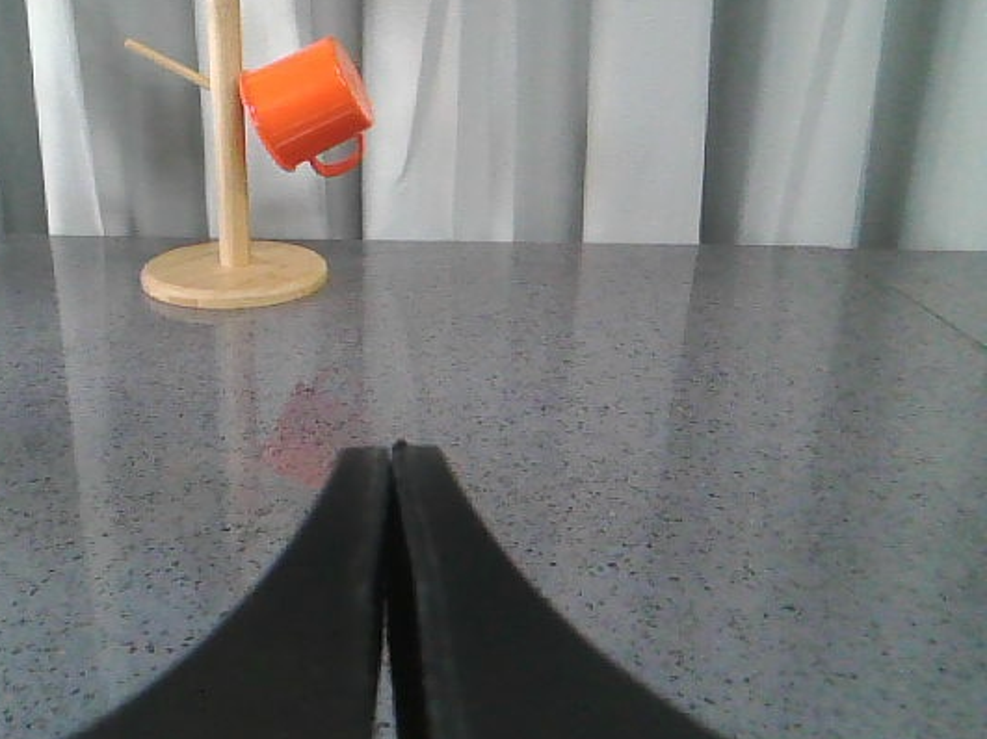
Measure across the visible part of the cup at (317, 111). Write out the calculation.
Physical size ~ 7.9 cm
Edges: (261, 137), (365, 91)
Size in the image = sqrt((365 - 261)**2 + (137 - 91)**2) = 114 px
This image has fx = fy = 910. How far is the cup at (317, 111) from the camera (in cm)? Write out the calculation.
Depth = focal length * physical size / size in the image = 910 * 7.9 / 114 = 63.1 cm
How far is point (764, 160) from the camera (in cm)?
74.0
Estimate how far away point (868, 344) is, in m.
0.550
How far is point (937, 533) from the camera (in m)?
0.358
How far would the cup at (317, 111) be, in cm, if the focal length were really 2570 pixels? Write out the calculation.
Depth = focal length * physical size / size in the image = 2570 * 7.9 / 114 = 178.1 cm
